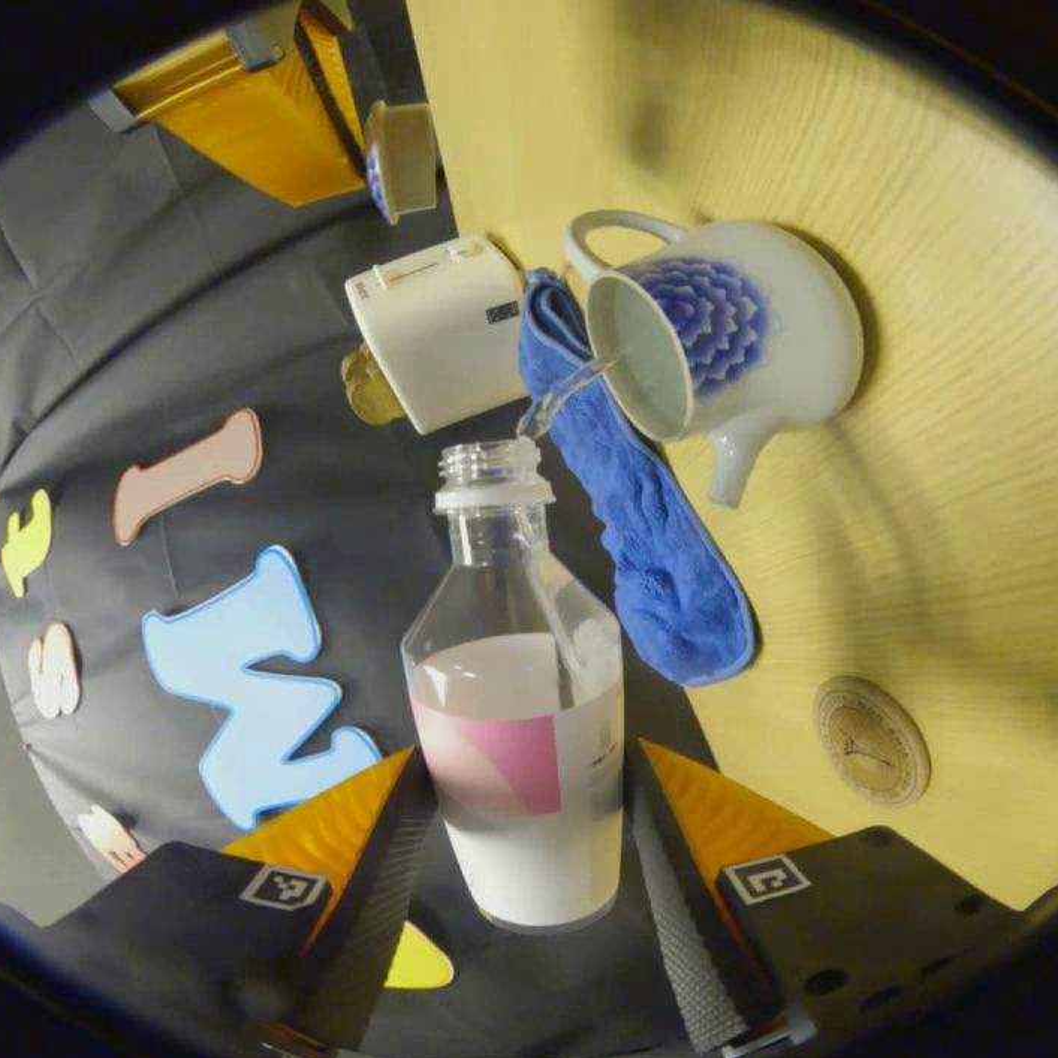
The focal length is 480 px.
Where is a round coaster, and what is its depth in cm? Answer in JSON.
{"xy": [871, 740], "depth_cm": 18.9}
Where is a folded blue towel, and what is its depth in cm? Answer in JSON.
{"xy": [644, 539], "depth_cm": 36.8}
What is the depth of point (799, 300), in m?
0.10
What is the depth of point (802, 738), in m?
0.27
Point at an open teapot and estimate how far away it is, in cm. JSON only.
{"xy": [734, 337], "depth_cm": 11.1}
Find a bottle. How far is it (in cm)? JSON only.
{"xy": [517, 689], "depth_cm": 10.1}
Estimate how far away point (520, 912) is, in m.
0.11
